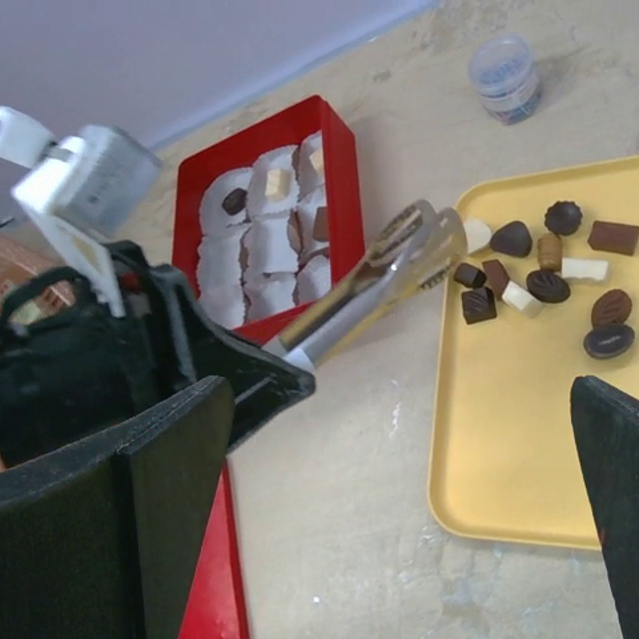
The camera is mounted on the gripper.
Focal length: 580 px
If the image is split into two equal columns numbered 0 and 1 from the right, which holds the yellow tray seen at <506, 491>, column 1 or column 0?
Answer: column 0
Which border of the frame, right or left, lies furthest from the brown rectangular chocolate seen at <613, 238>?
Answer: left
